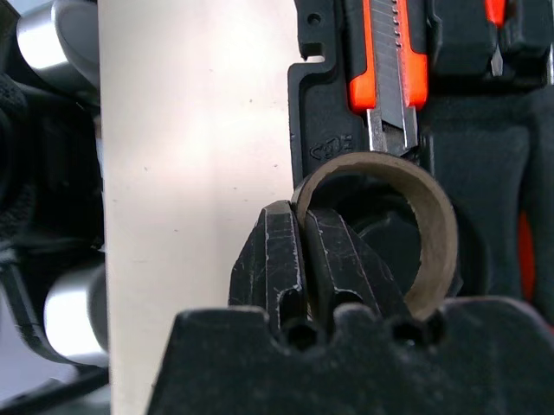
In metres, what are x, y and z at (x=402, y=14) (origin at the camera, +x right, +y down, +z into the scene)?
(0.046, -0.069, 0.125)

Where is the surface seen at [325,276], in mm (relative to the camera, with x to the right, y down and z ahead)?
(10, 14, 67)

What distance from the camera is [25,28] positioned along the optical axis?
28.4 cm

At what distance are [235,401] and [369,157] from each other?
0.283 ft

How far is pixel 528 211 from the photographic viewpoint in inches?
4.59

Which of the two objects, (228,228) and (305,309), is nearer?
(305,309)

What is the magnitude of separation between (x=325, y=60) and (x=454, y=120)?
51 mm

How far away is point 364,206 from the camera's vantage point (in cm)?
12.4

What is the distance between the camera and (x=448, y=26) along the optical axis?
124mm

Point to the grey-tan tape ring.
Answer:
(381, 169)

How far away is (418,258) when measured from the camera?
0.391ft

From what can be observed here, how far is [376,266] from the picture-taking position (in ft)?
0.229

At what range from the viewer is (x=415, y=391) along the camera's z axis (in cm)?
4.8

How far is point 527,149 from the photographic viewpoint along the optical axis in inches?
4.58

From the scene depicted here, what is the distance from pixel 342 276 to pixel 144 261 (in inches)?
4.18

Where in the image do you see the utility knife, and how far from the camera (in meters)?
(387, 52), 0.124 meters

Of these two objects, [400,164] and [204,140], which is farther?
[204,140]

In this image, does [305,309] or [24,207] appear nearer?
[305,309]

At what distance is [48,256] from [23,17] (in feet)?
0.657
